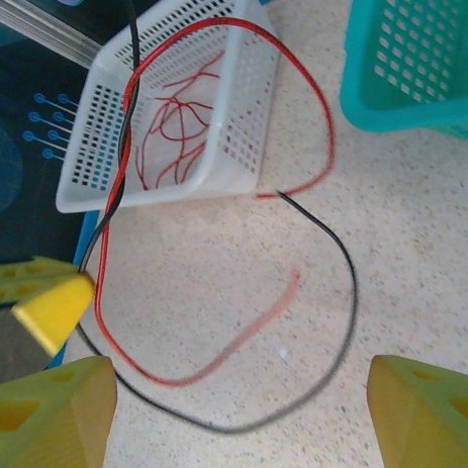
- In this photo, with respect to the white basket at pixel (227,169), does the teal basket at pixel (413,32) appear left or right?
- Right.
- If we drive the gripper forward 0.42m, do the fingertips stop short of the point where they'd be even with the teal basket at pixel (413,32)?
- Nope.
